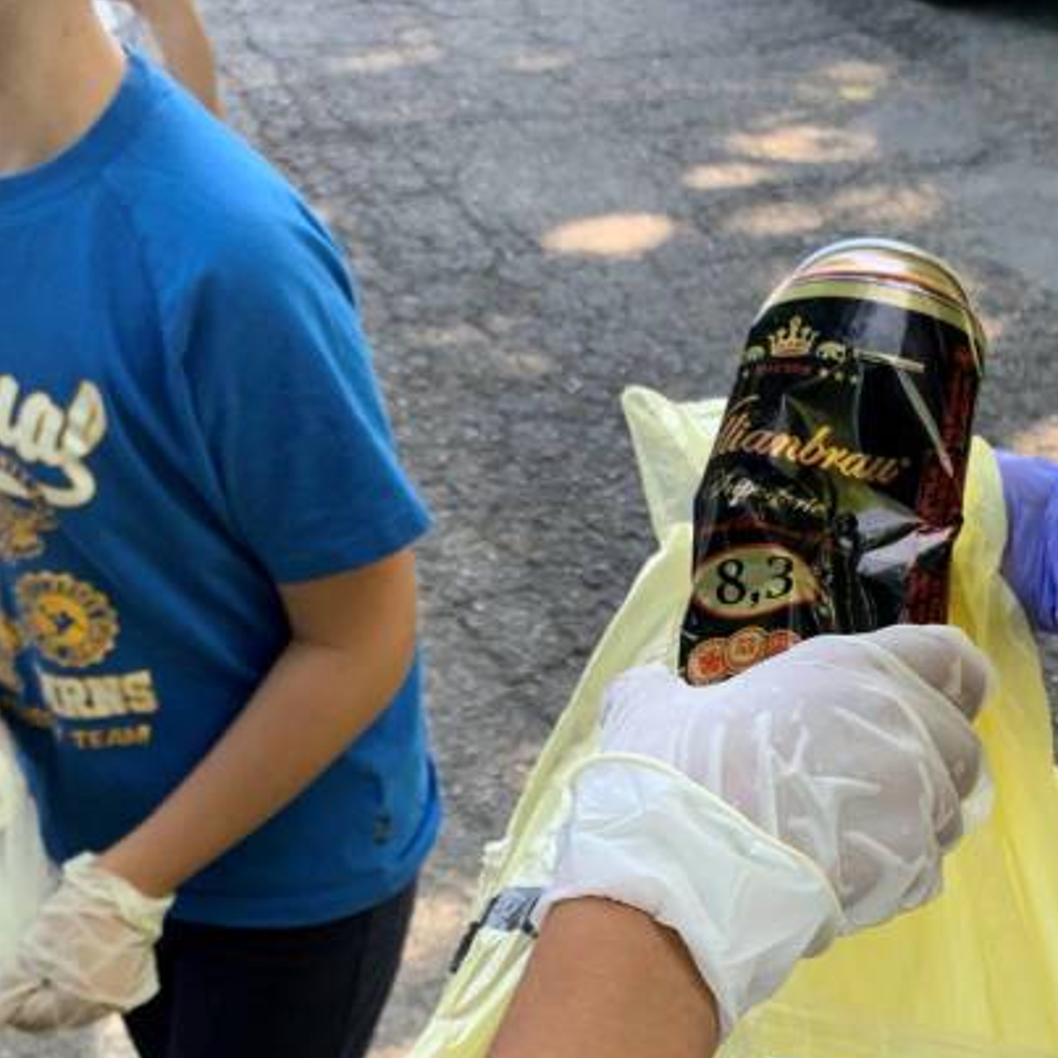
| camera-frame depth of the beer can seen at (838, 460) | 0.855 meters |
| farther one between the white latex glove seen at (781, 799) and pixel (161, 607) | pixel (161, 607) |
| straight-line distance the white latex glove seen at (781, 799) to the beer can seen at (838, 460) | 0.118 meters |
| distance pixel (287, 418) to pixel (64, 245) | 0.092 meters |
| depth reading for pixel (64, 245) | 0.971 meters |
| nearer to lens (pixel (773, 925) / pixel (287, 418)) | pixel (773, 925) |
